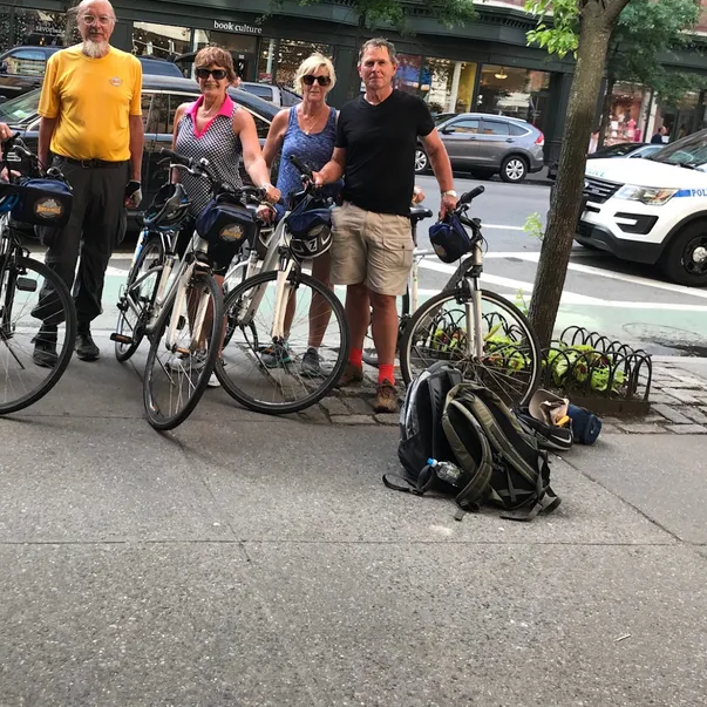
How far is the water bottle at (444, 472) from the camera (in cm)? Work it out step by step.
Endpoints: (427, 461), (460, 478)
Real span: about 16.5 cm
Span in pixels = sqrt((460 - 427)^2 + (478 - 461)^2) = 37 px
Focal length: about 940 px
Depth = focal length * real span / span in pixels = 940 * 16.5 / 37 = 419.2 cm
